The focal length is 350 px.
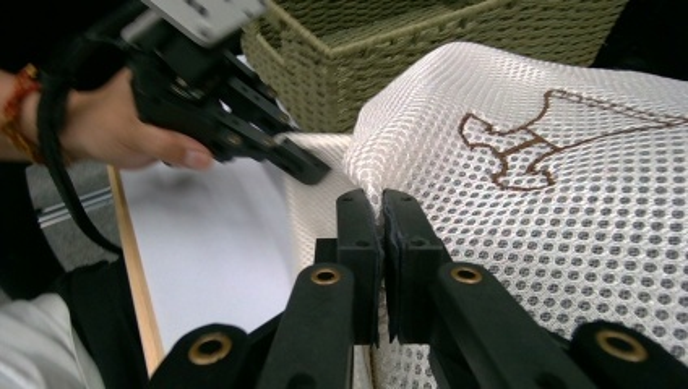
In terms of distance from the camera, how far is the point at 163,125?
0.230m

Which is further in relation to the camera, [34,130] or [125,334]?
[125,334]

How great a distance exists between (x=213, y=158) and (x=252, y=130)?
3.6 centimetres

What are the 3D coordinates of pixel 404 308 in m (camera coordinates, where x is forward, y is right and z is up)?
(0.078, 0.014, -0.026)

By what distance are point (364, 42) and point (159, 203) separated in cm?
22.3

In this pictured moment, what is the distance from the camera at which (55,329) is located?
297mm

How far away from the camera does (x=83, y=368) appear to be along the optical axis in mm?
277

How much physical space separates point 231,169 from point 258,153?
0.413 ft

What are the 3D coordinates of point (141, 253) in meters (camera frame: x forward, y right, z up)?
(0.280, -0.161, -0.048)

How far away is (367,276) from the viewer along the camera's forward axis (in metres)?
0.078

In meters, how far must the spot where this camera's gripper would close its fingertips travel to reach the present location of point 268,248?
0.186

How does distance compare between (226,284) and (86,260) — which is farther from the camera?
(86,260)

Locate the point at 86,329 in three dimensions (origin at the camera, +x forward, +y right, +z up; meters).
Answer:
(0.304, -0.223, -0.118)

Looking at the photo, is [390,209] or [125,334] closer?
[390,209]

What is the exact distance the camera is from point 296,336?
0.054 metres

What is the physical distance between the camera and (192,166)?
23.8 cm

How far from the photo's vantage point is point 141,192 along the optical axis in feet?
1.062

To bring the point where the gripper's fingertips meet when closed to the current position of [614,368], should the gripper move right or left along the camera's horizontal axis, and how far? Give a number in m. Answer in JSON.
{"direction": "right", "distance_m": 0.029}

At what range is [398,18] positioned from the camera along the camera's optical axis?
54.4 centimetres

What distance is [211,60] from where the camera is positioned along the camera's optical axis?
0.217 metres

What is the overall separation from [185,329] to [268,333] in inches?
8.27

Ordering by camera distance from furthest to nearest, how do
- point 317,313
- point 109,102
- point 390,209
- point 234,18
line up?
point 109,102 → point 234,18 → point 390,209 → point 317,313

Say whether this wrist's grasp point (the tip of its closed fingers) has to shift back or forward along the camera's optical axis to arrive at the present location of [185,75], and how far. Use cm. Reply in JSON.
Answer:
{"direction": "forward", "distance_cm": 10.4}

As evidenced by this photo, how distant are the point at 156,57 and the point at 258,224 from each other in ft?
0.471

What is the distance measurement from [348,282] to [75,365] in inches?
12.67

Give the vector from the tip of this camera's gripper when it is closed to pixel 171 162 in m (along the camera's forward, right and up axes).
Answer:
(0.125, -0.125, 0.028)

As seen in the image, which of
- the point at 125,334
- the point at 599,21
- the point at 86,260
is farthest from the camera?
the point at 86,260
